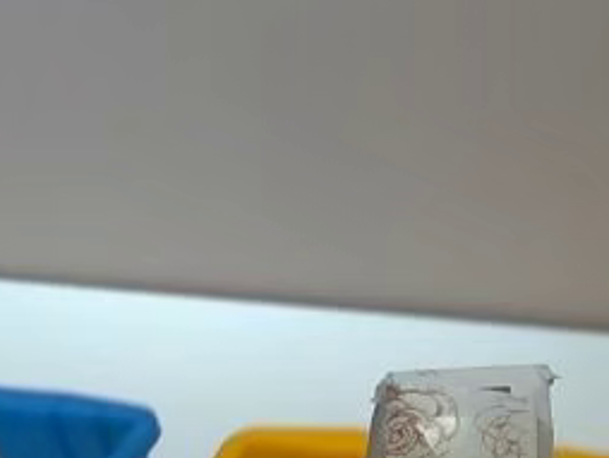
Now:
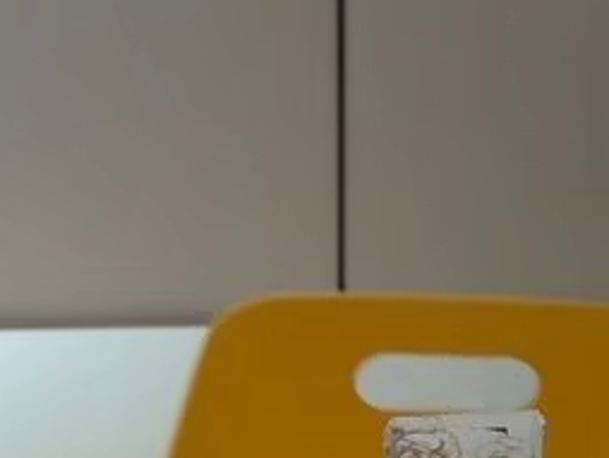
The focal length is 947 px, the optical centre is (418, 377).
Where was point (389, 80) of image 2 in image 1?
out of view
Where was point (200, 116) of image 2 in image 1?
out of view
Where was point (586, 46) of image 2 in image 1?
out of view
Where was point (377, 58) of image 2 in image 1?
out of view
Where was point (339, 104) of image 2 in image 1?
out of view
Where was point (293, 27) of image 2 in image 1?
out of view
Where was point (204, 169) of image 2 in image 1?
out of view
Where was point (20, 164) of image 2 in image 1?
out of view
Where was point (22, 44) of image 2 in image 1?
out of view
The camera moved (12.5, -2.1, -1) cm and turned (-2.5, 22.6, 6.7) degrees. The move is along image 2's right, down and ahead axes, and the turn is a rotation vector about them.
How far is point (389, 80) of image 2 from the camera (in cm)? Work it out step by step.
Match in image 1: out of view, so can't triangulate
Depth ≈ 48.8 cm
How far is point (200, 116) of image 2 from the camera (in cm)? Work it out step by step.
Match in image 1: out of view, so can't triangulate
Depth ≈ 48.9 cm
